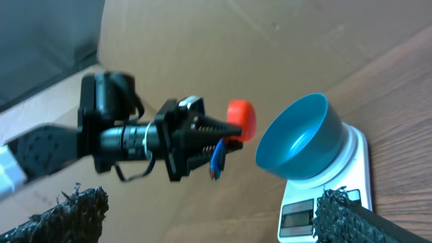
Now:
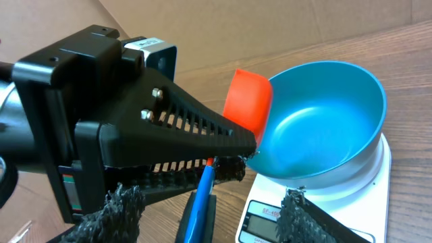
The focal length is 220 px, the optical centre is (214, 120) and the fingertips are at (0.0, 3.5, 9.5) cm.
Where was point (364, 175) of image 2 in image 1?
[344, 154]
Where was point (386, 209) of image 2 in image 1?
[365, 172]
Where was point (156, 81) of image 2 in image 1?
[194, 113]
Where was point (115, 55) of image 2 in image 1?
[177, 109]
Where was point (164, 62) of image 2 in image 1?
[198, 106]
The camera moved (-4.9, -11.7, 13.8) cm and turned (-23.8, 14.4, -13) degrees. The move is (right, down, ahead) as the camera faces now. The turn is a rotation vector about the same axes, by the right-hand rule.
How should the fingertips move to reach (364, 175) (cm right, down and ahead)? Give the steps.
In image 1: (344, 154)
Lens distortion: small
With the camera's turn undone = (344, 154) rotated by (23.8, -14.4, 13) degrees = (278, 83)
Parallax in y = 83 - 175 = -92 px
Pixels from centre = 83 - 120 = -37 px
Depth = (focal length * move down - pixels from centre * move ahead) / parallax = (220 * (-11.7) - (-37) * 13.8) / (-92) = (-2574 - (-510.6)) / (-92) = -2063.4 / (-92) = 22.4 cm
Right of the camera: about 15.6 cm
Down from the camera: about 5.7 cm
Offset = (right, down, depth) - fingertips = (15.6, 5.7, 22.4) - (0.0, 3.5, 9.5) = (15.6, 2.2, 12.9) cm
Between the fingers? no
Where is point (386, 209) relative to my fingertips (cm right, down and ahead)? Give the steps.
In image 1: (365, 172)
Lens distortion: small
With the camera's turn undone = (365, 172) rotated by (23.8, -14.4, 13) degrees = (288, 101)
Parallax in y = 101 - 209 = -108 px
Pixels from centre = 101 - 120 = -19 px
Depth = (focal length * move down - pixels from centre * move ahead) / parallax = (220 * (-11.7) - (-19) * 13.8) / (-108) = (-2574 - (-262.2)) / (-108) = -2311.8 / (-108) = 21.4 cm
Right of the camera: about 17.0 cm
Down from the camera: about 8.8 cm
Offset = (right, down, depth) - fingertips = (17.0, 8.8, 21.4) - (0.0, 3.5, 9.5) = (17.0, 5.3, 11.9) cm
Between the fingers? no
